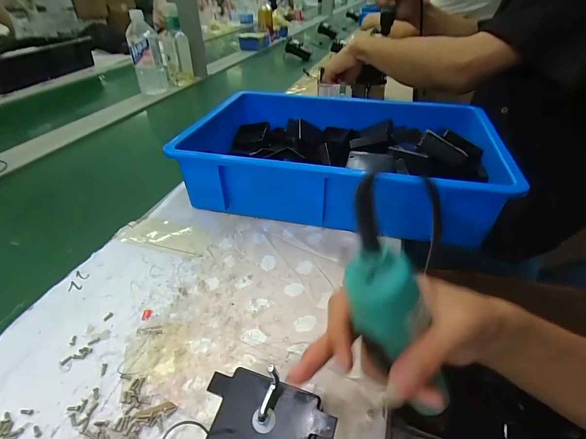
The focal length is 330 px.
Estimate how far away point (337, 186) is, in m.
0.435
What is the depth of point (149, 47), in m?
0.856
